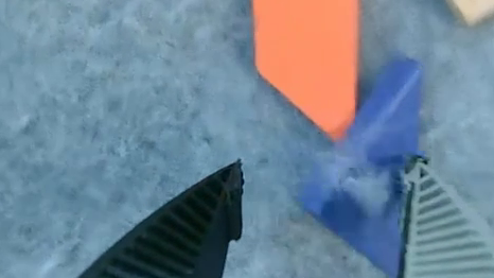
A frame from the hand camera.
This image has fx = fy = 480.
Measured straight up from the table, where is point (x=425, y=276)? about 5.2 cm
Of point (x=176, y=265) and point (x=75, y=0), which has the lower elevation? point (x=75, y=0)
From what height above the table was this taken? about 12.5 cm
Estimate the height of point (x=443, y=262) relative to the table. about 4.9 cm
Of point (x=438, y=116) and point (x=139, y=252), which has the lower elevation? point (x=438, y=116)
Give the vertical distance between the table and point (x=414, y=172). about 1.9 cm
